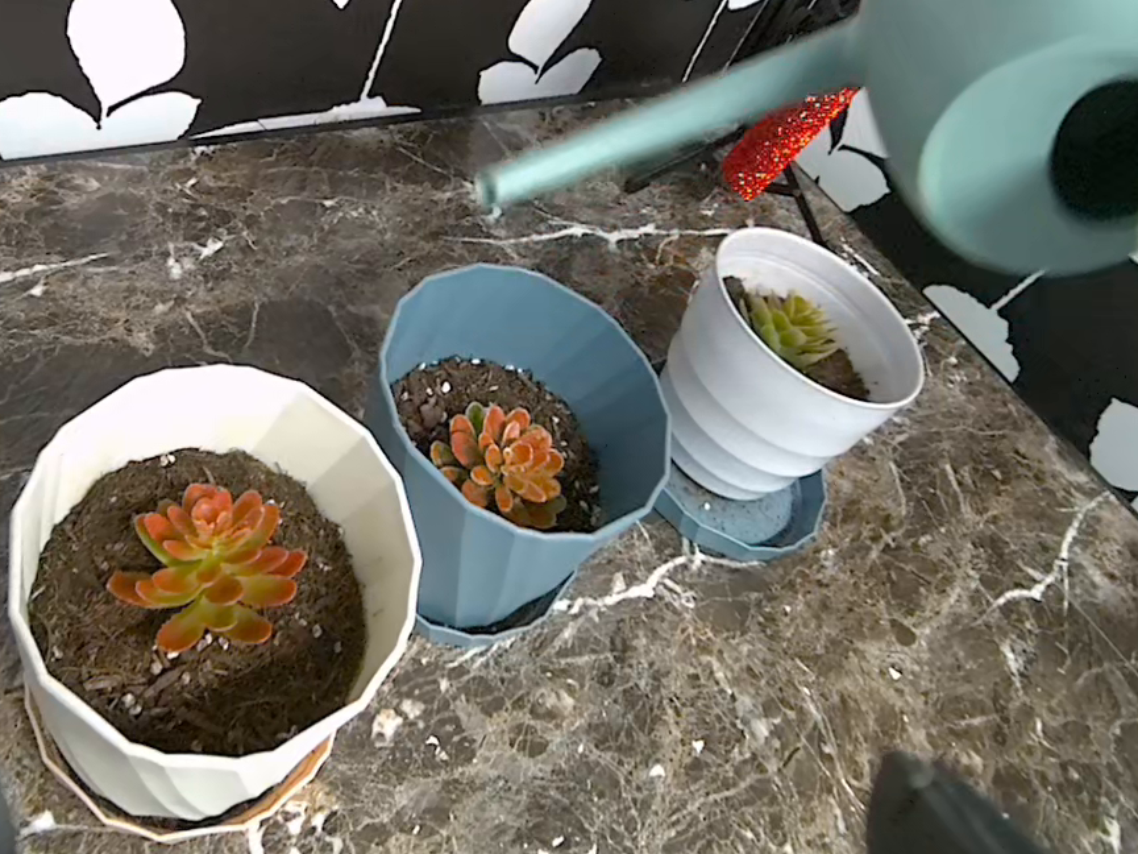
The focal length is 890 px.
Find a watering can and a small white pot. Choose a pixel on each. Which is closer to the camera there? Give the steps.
Watering can: at (1060, 30), depth: about 29.2 cm
Small white pot: at (183, 409), depth: about 34.8 cm
Compare the depths: 29.2 < 34.8
Closer to the camera: watering can
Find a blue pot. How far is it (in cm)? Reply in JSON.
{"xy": [490, 310], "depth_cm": 44.4}
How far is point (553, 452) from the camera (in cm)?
41.6
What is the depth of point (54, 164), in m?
0.558
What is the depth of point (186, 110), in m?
0.628
